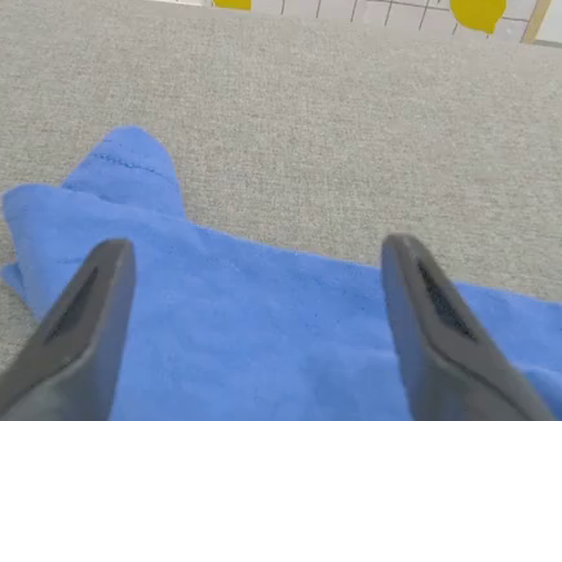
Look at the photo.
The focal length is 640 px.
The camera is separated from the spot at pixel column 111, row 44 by 31.7 centimeters.
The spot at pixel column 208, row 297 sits 18.5 centimeters from the camera.
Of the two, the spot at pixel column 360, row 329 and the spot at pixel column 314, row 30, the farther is the spot at pixel column 314, row 30.
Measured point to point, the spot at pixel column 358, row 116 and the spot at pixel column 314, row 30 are 10.6 centimeters apart.
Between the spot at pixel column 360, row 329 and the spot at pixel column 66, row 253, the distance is 8.8 centimeters.
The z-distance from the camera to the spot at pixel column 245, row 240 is 20.2 centimeters.
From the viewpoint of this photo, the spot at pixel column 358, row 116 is 29.1 centimeters away.
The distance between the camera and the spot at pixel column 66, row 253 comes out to 17.6 centimeters.
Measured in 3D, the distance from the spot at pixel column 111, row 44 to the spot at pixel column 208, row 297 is 18.4 centimeters.
